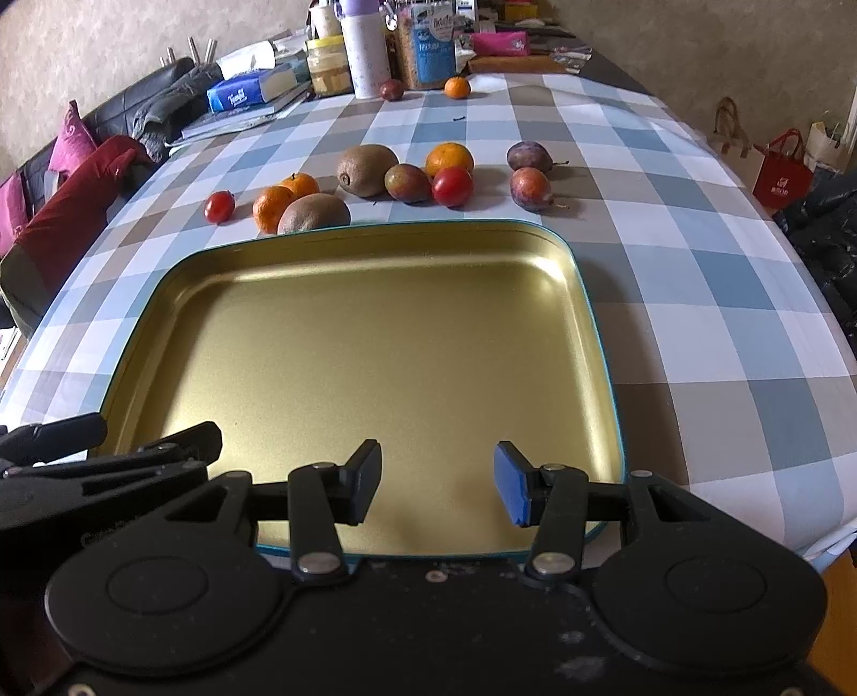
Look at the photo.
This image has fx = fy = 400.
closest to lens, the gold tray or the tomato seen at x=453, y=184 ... The gold tray.
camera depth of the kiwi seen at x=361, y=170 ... 0.326 meters.
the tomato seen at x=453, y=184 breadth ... 0.034 meters.
